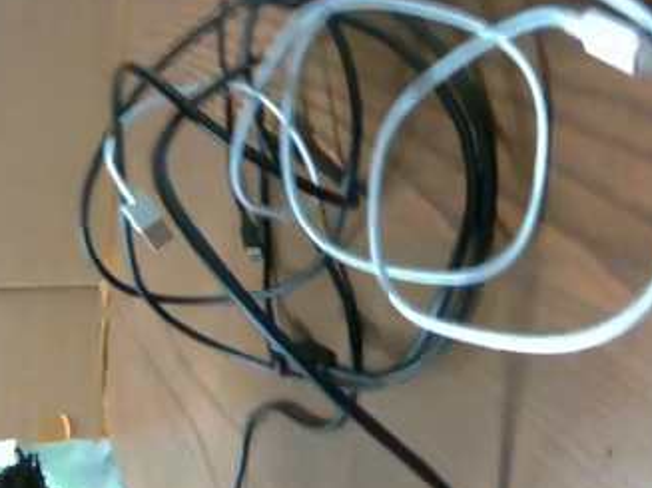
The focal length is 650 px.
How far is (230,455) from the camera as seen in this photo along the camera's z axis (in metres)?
0.430

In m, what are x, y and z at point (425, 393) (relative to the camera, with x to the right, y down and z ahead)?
(0.038, 0.057, 0.242)

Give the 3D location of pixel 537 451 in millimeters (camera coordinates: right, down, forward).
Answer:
(65, 63, 193)

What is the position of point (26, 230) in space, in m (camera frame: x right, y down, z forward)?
(-0.329, -0.015, 0.725)

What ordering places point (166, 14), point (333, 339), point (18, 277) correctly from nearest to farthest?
point (333, 339) < point (166, 14) < point (18, 277)

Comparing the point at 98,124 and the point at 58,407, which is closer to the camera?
the point at 98,124

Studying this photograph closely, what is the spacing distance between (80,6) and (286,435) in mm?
531

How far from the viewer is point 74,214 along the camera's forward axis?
74.3 centimetres

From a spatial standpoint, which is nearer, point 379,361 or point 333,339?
point 379,361

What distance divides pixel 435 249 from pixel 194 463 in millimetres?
341

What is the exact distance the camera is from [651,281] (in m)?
0.159

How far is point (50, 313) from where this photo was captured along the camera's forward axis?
2.509 ft

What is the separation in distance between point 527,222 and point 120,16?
0.622 meters

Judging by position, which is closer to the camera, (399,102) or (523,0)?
(523,0)

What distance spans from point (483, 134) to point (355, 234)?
0.090 metres

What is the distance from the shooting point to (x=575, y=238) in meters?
0.181

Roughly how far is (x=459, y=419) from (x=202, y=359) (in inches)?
11.50

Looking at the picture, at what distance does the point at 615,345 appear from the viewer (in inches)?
6.67

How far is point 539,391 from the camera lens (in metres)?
0.193

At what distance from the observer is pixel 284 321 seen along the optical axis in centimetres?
35.2

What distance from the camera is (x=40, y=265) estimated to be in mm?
744

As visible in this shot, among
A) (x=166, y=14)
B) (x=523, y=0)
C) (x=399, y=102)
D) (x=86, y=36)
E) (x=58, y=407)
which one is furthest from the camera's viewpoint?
(x=58, y=407)

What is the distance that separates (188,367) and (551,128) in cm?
39.0
